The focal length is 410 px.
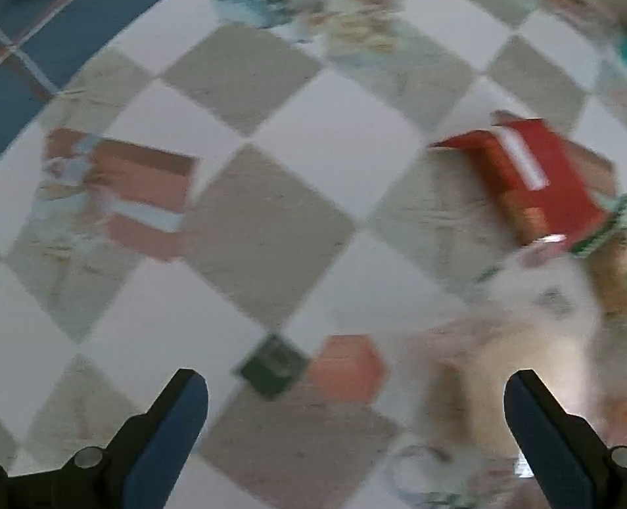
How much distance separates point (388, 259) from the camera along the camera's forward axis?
0.567 ft

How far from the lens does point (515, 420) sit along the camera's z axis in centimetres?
9.2

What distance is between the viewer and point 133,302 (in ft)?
0.525

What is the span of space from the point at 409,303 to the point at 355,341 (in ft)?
0.095

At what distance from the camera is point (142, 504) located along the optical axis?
0.066 metres

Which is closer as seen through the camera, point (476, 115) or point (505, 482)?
point (505, 482)

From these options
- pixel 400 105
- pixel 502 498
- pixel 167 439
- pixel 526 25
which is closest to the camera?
pixel 167 439

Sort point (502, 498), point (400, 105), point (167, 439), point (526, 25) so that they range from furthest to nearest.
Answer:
point (526, 25) → point (400, 105) → point (502, 498) → point (167, 439)

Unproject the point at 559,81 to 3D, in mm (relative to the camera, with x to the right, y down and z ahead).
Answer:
(158, -116, 210)

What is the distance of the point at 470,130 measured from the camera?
0.632 ft

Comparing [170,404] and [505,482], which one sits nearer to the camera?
[170,404]

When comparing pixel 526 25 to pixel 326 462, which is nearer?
pixel 326 462

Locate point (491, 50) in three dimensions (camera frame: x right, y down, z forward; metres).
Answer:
(0.108, -0.129, 0.210)

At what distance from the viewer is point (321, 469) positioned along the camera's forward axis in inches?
5.88

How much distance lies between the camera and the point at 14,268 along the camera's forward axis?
15.8 cm

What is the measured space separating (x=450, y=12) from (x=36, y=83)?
0.852 ft

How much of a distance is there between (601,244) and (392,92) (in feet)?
0.452

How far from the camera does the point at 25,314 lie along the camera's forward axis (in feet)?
0.504

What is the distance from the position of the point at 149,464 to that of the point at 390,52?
0.217 m

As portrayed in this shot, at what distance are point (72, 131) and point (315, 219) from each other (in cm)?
13.7

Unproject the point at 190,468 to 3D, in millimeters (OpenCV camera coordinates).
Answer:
(-53, 88, 145)

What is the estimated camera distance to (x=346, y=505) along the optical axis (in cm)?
14.6

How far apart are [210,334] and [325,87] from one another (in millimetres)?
130
